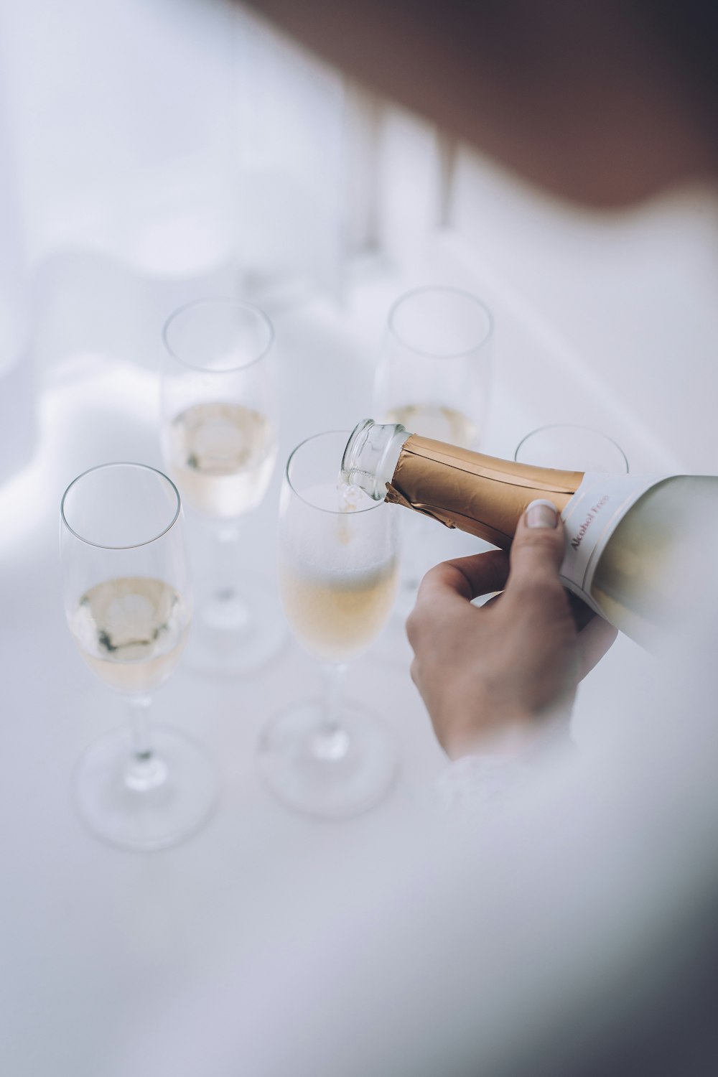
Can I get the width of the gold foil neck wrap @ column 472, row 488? 3.2 centimetres
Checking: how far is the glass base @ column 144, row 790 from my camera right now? 72.9 centimetres
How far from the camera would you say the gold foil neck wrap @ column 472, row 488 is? 60.7 centimetres
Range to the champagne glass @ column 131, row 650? 64.3 centimetres
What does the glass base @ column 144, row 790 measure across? 6.9 centimetres
